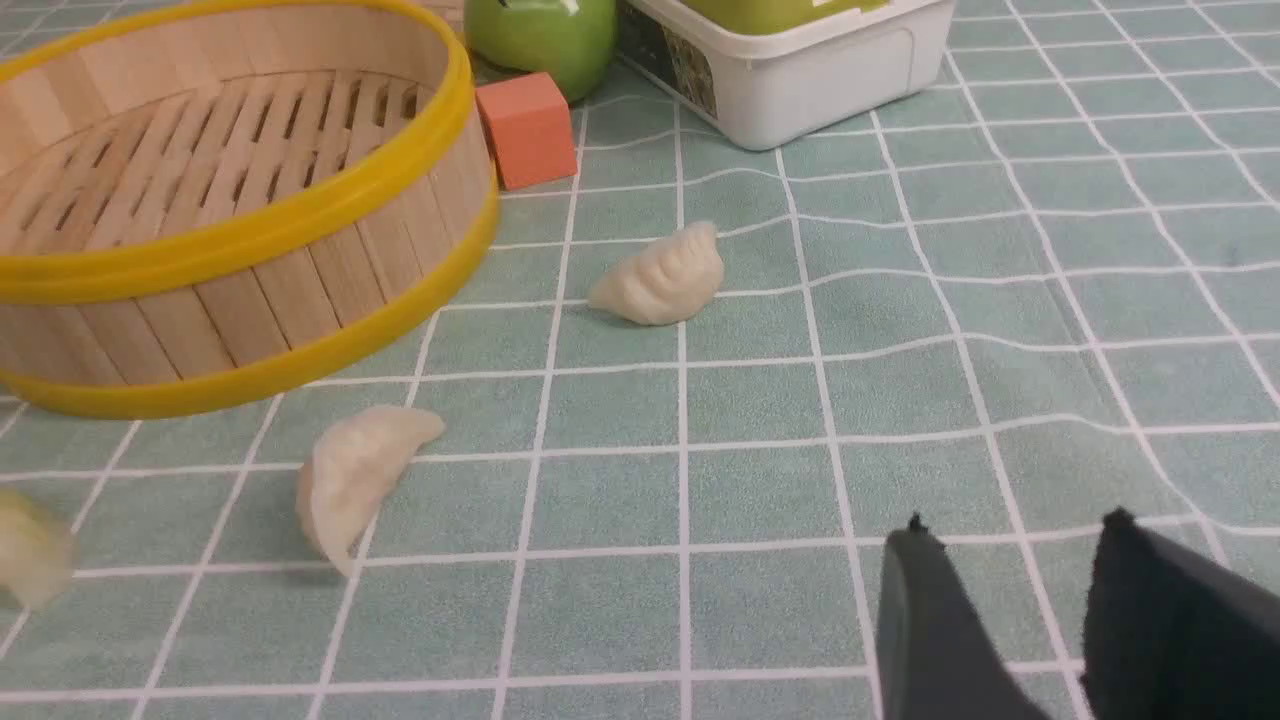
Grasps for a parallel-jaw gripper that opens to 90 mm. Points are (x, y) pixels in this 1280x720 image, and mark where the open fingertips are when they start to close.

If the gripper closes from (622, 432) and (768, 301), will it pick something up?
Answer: No

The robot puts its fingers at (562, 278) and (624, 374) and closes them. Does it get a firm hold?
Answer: No

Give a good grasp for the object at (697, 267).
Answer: [[604, 343], [741, 235]]

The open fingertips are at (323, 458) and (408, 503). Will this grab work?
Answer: Yes

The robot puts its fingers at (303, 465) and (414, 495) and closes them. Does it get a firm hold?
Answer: Yes

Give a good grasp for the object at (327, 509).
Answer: [[289, 445], [444, 522]]

